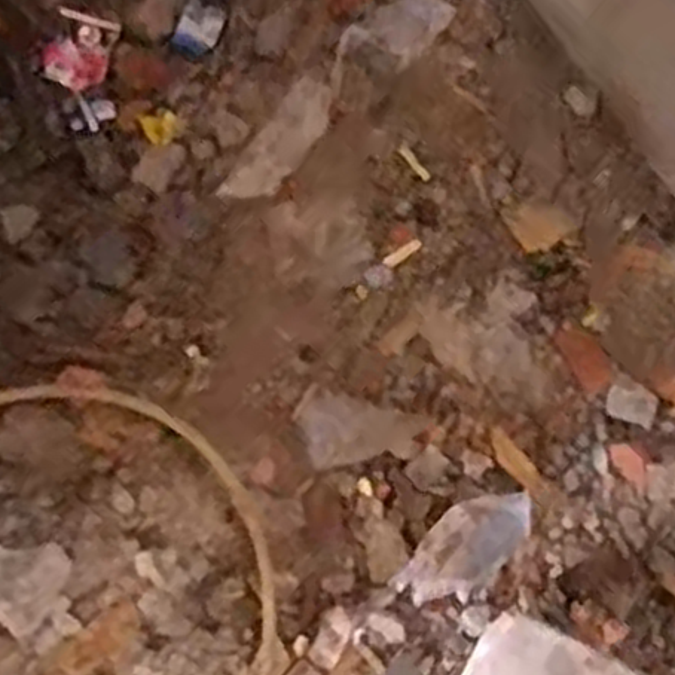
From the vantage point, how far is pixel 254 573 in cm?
134.8

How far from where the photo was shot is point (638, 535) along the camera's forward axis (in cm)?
132.1

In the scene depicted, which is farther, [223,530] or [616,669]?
[223,530]

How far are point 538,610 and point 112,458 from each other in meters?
0.55

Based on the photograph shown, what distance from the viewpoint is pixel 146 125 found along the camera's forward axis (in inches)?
62.41

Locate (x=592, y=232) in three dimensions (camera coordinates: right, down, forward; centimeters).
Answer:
(35.1, -14.4, 146.6)

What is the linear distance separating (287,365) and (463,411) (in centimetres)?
23.4

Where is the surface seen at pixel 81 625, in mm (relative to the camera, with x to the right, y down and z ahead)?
(-297, 336, 1349)

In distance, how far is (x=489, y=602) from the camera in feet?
4.30

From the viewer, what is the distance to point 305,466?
138.6 centimetres

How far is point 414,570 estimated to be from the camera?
133.7 cm

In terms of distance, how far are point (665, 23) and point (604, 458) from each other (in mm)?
641

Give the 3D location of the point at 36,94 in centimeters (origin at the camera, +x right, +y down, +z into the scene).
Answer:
(-42.9, -35.0, 159.6)

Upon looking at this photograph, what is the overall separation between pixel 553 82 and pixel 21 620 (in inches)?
39.40

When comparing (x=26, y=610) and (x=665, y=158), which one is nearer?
(x=26, y=610)

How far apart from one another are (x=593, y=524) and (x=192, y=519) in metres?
0.49

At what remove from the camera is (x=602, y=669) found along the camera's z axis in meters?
1.18

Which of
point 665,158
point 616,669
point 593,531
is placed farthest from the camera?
point 665,158

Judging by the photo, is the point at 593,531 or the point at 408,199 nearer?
the point at 593,531

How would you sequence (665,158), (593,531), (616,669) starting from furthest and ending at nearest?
(665,158), (593,531), (616,669)

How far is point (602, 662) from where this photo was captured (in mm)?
1179

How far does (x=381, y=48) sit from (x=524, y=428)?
0.60m

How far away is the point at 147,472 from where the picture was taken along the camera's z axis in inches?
54.77
